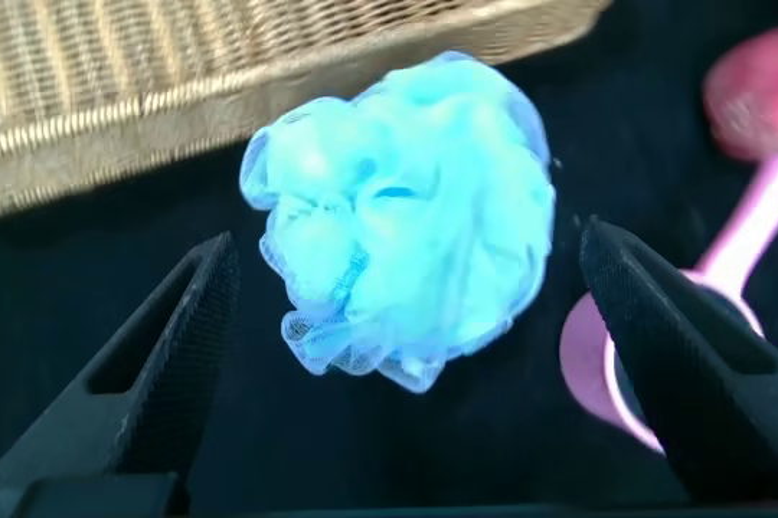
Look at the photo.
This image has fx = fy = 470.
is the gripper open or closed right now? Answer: it's open, with its two fingers spread well apart.
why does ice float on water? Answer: water expands as it freezes, so ice is less dense than liquid water.
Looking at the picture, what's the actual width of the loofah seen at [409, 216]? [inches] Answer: It measures about 4.9 inches.
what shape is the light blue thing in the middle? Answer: it's roughly round, with ruffled, uneven edges.
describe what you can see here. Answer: a bright blue mesh bath puff sits on a dark surface between two black gripper fingers. there's a tan woven basket along the top left, and on the right a pink item with a handle, partly hidden by a finger. a reddish-pink rounded object is cut off at the right edge.
